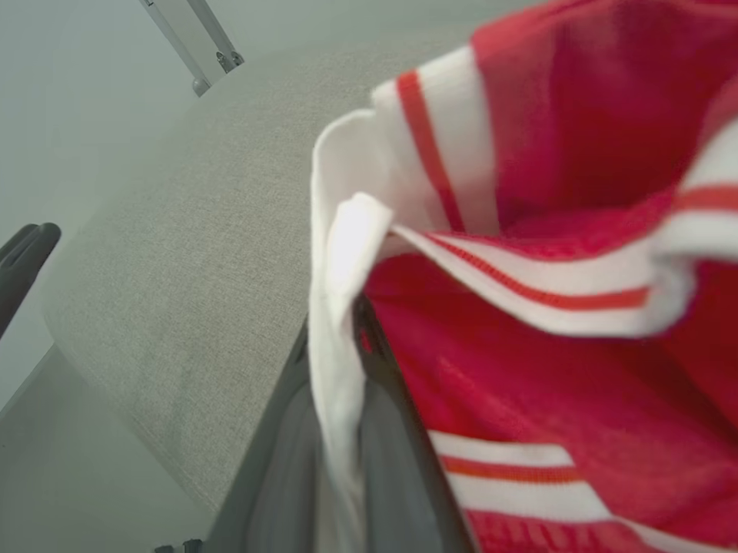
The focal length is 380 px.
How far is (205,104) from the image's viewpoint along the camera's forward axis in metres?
0.512

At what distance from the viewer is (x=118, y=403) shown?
0.283m

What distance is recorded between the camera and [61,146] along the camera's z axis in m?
0.728

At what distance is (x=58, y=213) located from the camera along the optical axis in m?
0.755

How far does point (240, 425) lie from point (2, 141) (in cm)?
82.5

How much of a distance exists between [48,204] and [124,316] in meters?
0.661

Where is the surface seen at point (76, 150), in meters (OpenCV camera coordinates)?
(-0.642, -0.279, 0.754)

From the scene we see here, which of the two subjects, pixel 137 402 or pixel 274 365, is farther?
pixel 137 402

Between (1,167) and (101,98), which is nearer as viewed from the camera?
(1,167)

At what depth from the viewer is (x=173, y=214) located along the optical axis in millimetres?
372

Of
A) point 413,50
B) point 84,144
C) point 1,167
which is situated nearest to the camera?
point 413,50

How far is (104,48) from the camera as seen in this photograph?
2.437 ft

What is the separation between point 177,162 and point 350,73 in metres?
0.228

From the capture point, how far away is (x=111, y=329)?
322 mm

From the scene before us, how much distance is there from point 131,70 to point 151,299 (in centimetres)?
77.7

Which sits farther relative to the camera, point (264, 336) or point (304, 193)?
point (304, 193)

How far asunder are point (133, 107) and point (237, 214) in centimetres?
75.0

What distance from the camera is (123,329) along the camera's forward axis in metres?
0.316

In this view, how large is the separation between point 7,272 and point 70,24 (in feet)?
2.776

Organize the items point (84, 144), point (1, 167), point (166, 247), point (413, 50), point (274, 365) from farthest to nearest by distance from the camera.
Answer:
point (84, 144) > point (1, 167) > point (413, 50) > point (166, 247) > point (274, 365)

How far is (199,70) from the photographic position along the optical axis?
92.7 centimetres

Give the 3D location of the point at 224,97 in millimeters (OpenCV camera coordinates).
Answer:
(-198, -248, 500)

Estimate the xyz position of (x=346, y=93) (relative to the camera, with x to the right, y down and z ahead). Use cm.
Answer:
(-2.4, -18.8, 38.6)
